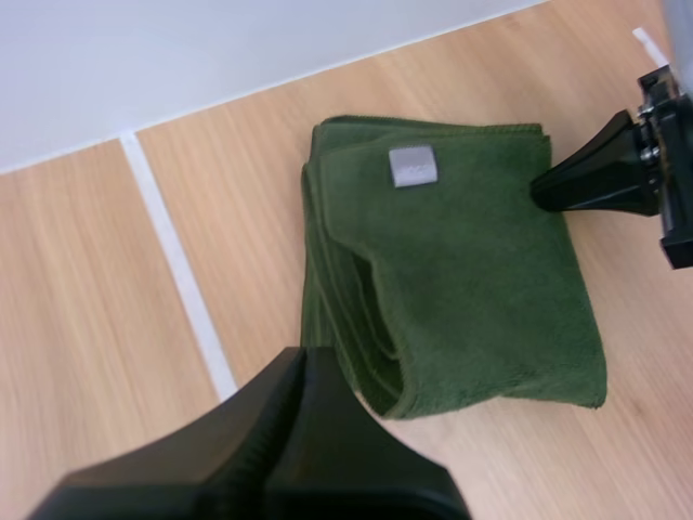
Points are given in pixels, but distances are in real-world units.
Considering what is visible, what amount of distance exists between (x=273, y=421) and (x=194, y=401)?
205 mm

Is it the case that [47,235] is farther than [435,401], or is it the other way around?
[47,235]

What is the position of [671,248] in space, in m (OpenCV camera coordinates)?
(0.155, -0.004, 0.203)

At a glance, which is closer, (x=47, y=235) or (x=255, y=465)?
(x=255, y=465)

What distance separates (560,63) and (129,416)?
0.42 meters

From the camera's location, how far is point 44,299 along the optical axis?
265mm

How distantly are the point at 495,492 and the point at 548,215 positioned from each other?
18.8cm

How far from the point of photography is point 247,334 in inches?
10.70

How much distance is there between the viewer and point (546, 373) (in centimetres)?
26.0

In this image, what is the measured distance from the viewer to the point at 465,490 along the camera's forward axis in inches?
10.16

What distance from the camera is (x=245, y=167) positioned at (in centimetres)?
30.5

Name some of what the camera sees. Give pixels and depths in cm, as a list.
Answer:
- towel (455, 282): 27.3 cm

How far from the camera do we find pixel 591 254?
0.31m

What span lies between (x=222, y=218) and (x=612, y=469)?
1.008 feet

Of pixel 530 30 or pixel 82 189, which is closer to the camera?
pixel 82 189

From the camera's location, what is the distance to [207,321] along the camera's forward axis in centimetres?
27.2

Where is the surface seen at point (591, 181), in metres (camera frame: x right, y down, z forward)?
(0.149, -0.048, 0.261)

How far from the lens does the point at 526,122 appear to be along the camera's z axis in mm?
340
